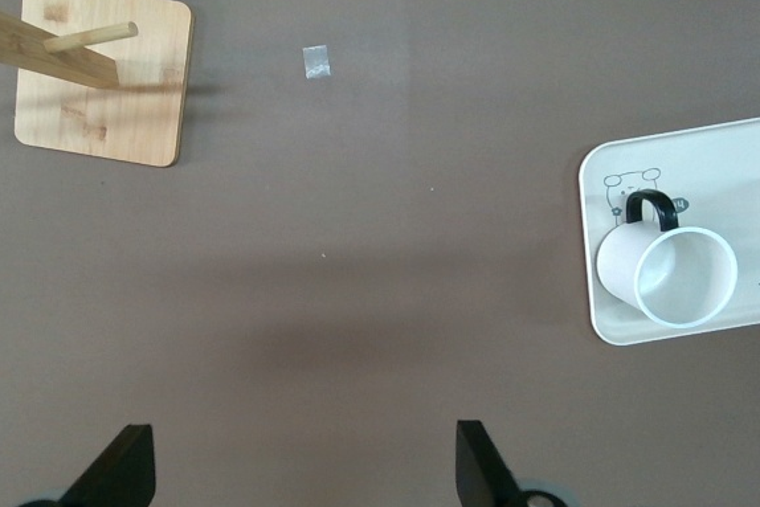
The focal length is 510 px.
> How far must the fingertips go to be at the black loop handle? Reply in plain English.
The gap between the jaw tips and the black loop handle is about 43.9cm.
